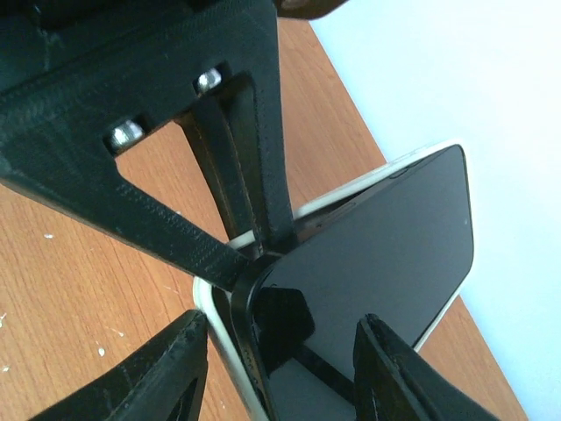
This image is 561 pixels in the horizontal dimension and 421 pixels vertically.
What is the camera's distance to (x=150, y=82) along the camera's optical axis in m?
0.063

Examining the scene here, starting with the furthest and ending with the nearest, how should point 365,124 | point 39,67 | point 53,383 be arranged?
point 365,124 → point 53,383 → point 39,67

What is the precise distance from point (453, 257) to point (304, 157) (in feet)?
1.002

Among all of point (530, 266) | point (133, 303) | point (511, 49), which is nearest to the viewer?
point (133, 303)

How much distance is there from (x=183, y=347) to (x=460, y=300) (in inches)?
20.94

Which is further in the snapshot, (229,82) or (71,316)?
(71,316)

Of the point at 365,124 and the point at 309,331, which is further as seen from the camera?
the point at 365,124

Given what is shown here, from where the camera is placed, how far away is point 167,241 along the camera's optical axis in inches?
2.92

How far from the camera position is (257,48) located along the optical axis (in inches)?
3.05

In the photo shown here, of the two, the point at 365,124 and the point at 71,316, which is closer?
the point at 71,316

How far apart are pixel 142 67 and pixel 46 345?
27.7 cm

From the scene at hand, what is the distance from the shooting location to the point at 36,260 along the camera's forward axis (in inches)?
10.65

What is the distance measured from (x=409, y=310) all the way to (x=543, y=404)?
1.689ft

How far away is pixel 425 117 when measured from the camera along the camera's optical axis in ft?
1.550

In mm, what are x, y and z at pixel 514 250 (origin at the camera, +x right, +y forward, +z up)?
(303, 438, -54)

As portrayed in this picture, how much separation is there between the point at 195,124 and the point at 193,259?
46 mm

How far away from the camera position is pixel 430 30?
43.2cm

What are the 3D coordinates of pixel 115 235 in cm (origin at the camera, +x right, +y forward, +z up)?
(-3.2, 6.7, -0.5)

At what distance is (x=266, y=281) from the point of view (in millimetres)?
85

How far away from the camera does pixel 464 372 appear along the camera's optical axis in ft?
1.504

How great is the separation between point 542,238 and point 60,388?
515mm

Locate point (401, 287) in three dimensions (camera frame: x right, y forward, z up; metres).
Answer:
(0.048, 0.134, -0.031)

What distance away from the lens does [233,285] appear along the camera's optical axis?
0.297 feet
